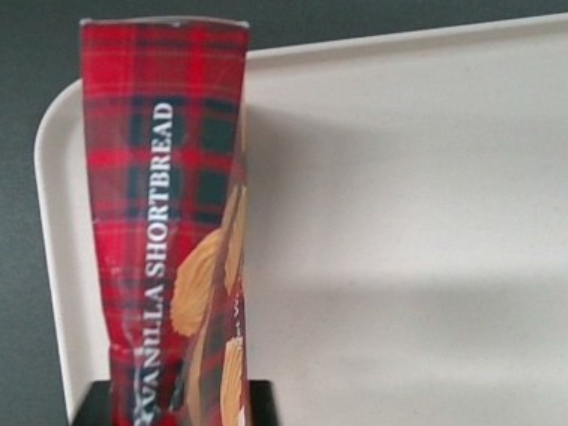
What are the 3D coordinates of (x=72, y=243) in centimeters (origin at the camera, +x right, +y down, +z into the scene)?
(-8.5, 1.2, 22.7)

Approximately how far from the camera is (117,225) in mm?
123

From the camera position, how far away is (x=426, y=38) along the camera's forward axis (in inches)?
9.68

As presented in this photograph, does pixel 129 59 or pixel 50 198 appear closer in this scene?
pixel 129 59

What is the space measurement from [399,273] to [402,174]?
0.040m

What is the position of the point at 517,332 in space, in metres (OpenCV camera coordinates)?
(0.094, 0.048, 0.246)

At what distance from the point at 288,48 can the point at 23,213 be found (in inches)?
5.00

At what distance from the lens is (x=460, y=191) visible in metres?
0.246

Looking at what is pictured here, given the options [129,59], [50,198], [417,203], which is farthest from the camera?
[417,203]

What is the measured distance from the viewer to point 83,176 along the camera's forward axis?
230 mm

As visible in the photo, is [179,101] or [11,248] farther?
[11,248]

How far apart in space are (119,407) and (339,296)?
12.9 centimetres

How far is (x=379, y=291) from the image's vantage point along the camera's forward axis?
0.789 feet

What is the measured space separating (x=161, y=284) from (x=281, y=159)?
0.401 feet

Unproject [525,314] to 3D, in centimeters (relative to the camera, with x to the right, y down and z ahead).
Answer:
(9.7, 4.1, 24.7)

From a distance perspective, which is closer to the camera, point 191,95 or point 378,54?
point 191,95

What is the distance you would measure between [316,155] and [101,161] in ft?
0.416

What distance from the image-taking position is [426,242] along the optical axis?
0.244 meters

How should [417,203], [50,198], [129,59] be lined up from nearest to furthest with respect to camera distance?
[129,59] → [50,198] → [417,203]

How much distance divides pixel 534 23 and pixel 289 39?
0.099m

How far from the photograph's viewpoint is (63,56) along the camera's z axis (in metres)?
0.233

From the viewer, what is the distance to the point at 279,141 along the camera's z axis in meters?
0.236

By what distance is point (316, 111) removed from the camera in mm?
239
